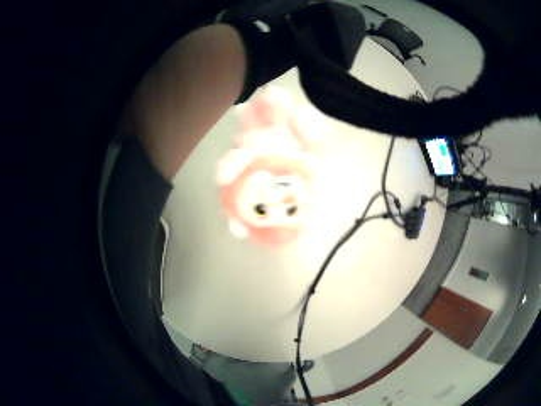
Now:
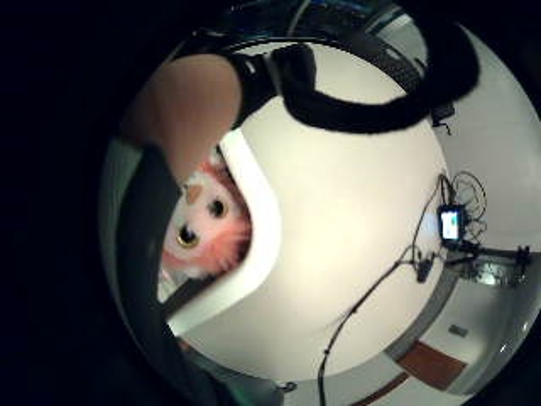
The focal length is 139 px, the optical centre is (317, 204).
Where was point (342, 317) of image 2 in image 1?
[303, 299]
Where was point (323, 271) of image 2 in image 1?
[246, 251]
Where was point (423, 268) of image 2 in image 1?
[409, 219]
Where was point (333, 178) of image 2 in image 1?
[222, 145]
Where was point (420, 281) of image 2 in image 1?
[409, 237]
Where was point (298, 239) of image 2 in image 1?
[208, 223]
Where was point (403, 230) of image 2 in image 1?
[354, 174]
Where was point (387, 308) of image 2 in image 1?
[369, 278]
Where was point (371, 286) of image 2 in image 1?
[322, 259]
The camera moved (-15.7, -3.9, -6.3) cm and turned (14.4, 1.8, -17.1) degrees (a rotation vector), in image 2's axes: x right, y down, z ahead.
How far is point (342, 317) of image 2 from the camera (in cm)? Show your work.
Match in image 1: (303, 299)
Lens distortion: too large to triangulate
Depth ≈ 24.2 cm
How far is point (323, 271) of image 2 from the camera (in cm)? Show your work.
Match in image 1: (246, 251)
Lens distortion: too large to triangulate
Depth ≈ 23.7 cm
